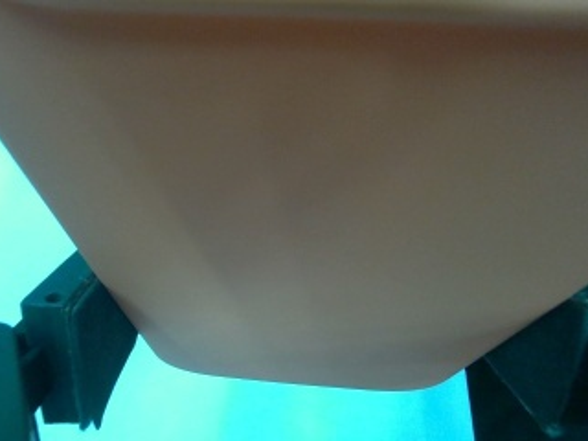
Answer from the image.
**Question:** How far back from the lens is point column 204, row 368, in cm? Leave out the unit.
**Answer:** 10.1

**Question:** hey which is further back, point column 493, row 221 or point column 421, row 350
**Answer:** point column 421, row 350

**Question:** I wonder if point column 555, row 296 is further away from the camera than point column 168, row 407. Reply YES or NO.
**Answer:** NO

